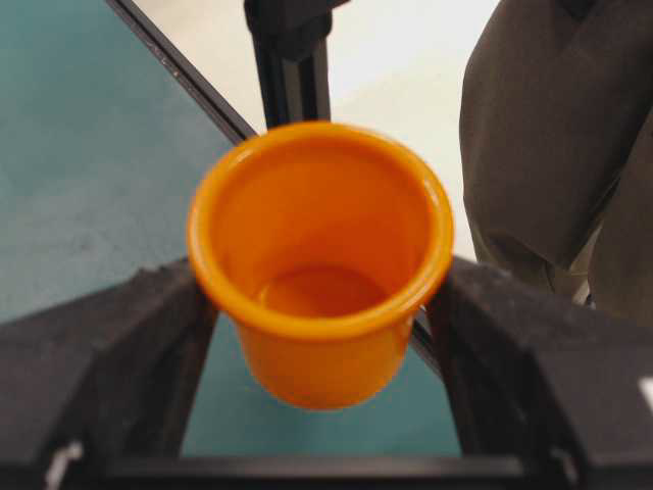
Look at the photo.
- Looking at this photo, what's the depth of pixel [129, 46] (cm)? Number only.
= 36.3
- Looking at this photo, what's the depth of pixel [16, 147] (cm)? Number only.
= 32.1
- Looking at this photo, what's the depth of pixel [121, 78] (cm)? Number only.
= 34.9
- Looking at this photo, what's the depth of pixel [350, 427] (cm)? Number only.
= 22.2
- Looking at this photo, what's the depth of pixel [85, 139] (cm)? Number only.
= 32.1
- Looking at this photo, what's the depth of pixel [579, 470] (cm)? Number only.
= 8.4
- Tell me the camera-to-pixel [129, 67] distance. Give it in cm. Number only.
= 35.3
